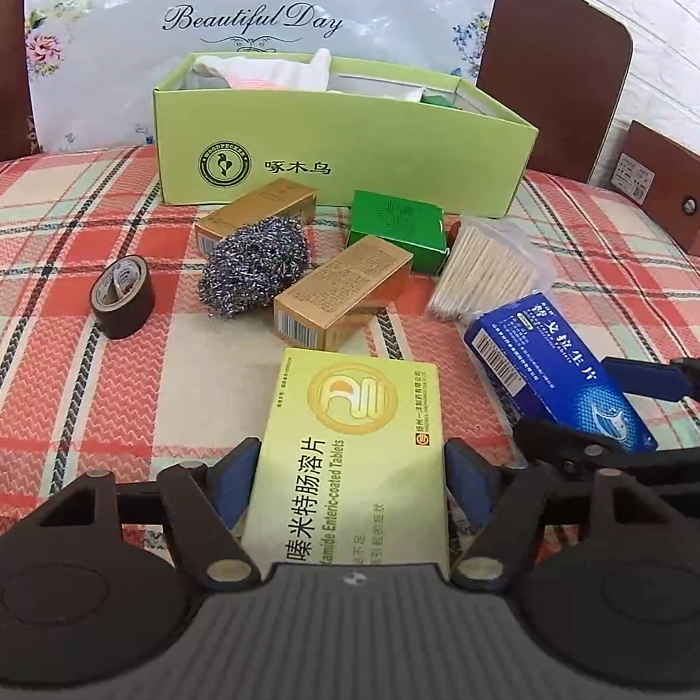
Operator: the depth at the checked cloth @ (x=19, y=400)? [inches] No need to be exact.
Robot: Approximately 6 in.
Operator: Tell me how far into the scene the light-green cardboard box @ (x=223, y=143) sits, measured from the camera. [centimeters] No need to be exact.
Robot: Approximately 25 cm.
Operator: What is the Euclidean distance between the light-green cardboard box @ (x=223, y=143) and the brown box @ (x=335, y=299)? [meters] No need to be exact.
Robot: Approximately 0.14 m.
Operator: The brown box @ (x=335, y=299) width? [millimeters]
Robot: Approximately 36 mm.
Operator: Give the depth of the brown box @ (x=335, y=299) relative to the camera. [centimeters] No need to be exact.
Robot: Approximately 20 cm.
